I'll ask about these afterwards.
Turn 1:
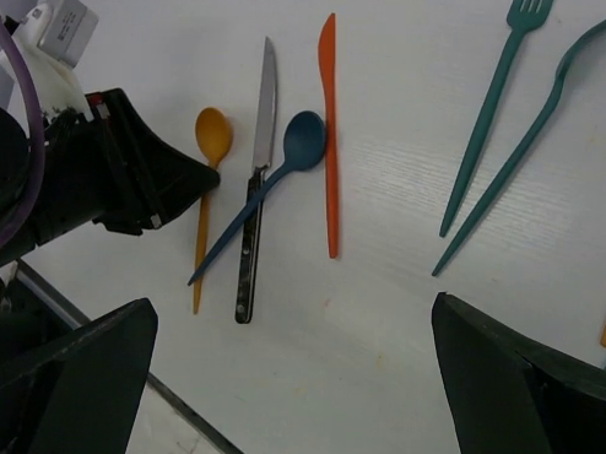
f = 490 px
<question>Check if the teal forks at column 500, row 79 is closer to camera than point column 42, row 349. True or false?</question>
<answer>False</answer>
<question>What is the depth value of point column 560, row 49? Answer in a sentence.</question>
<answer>That's 27.6 cm.</answer>
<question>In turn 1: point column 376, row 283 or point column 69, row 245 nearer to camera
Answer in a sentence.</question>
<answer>That would be point column 376, row 283.</answer>
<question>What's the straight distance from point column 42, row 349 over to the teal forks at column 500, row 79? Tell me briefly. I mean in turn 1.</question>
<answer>Close to 27.8 cm.</answer>
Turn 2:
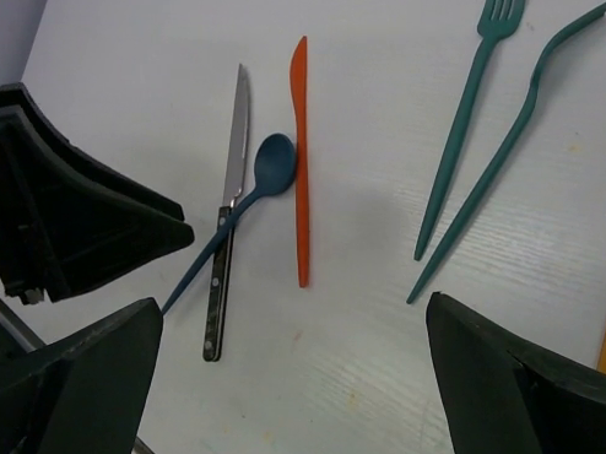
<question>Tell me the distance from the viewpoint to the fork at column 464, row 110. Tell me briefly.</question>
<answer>Depth: 26.9 cm.</answer>
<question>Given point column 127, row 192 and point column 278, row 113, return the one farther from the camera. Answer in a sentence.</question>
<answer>It would be point column 278, row 113.</answer>
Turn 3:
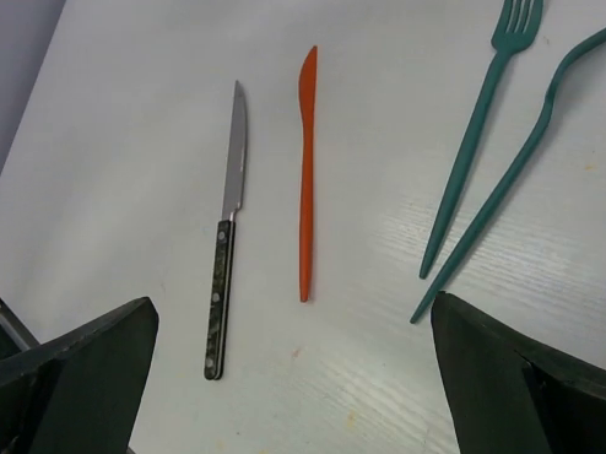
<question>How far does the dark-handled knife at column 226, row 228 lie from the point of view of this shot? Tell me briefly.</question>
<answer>Approximately 35.9 cm.</answer>
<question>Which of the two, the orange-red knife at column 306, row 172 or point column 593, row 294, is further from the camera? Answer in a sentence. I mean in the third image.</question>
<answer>It would be the orange-red knife at column 306, row 172.</answer>
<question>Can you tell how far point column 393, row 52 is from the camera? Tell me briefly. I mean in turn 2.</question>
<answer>Somewhere near 31.3 cm.</answer>
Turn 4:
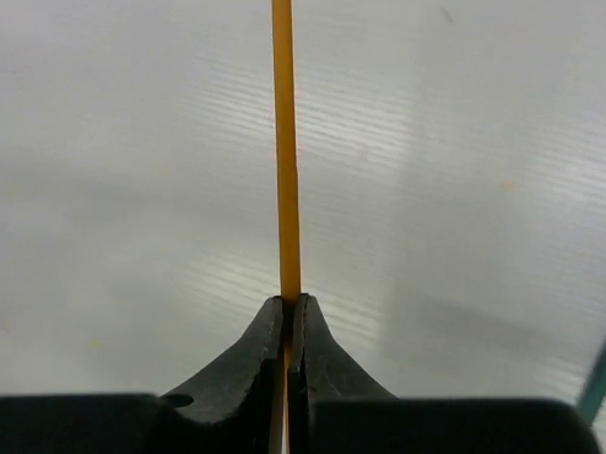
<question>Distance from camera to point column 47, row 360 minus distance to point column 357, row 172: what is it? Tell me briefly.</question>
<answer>Roughly 7.6 cm farther from the camera.</answer>
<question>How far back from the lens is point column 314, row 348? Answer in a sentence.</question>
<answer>The camera is 9.8 cm from point column 314, row 348.</answer>
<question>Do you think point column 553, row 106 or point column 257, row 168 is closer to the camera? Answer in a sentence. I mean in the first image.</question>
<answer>Point column 553, row 106 is closer to the camera.</answer>
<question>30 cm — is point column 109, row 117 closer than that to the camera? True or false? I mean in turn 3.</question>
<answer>False</answer>
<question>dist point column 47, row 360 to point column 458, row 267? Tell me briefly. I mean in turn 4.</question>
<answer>Roughly 25.0 cm in a straight line.</answer>
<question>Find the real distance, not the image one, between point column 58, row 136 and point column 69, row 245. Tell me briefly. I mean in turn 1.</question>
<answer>Around 27.3 cm.</answer>
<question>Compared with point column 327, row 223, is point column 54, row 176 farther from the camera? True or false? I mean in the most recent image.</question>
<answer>True</answer>
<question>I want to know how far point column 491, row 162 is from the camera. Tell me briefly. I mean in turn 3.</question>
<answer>Roughly 25.5 cm.</answer>
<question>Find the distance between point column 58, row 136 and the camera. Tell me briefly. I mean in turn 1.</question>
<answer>About 30.6 cm.</answer>
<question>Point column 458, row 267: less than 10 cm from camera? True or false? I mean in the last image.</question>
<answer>False</answer>
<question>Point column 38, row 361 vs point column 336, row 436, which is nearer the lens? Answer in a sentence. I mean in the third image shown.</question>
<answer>Pretty sure it's point column 38, row 361.</answer>
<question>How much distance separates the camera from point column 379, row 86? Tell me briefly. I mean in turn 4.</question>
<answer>21.4 cm or so.</answer>
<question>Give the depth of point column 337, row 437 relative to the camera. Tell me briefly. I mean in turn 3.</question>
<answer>27.0 cm.</answer>
